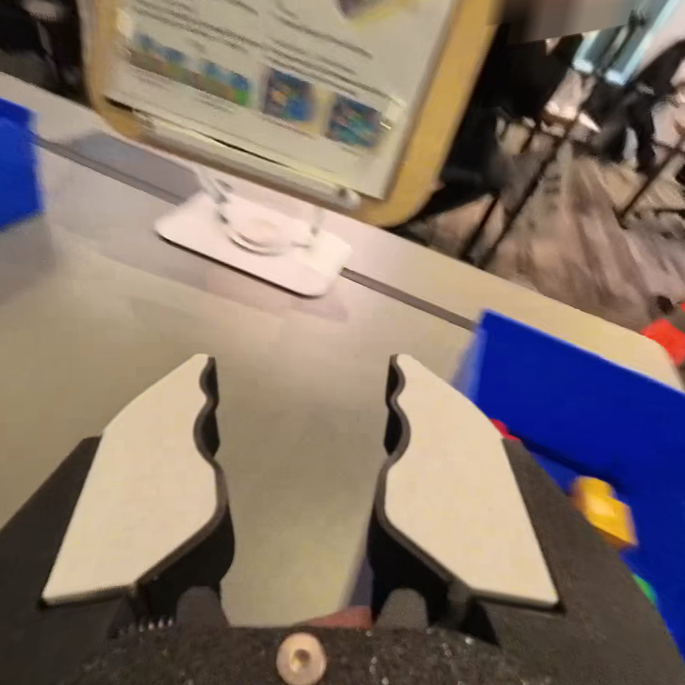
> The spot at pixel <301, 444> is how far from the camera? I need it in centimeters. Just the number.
32.1
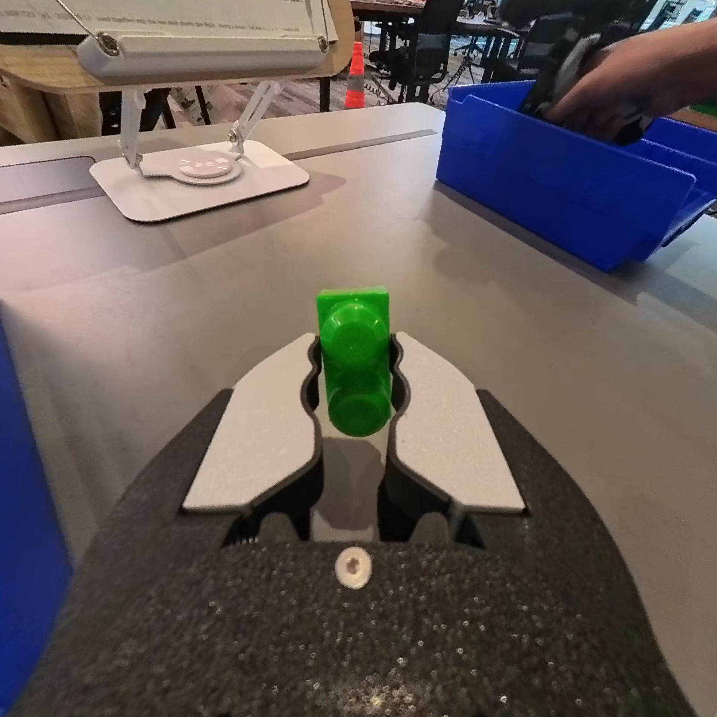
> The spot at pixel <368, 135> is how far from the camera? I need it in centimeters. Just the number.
53.5
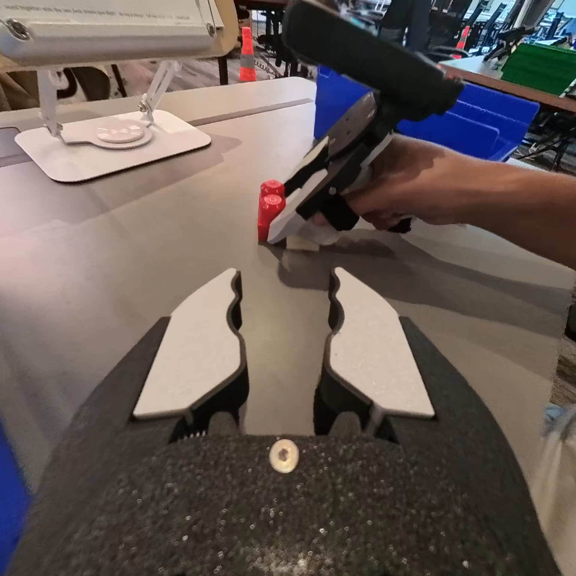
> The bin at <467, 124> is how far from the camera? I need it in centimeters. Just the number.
28.2
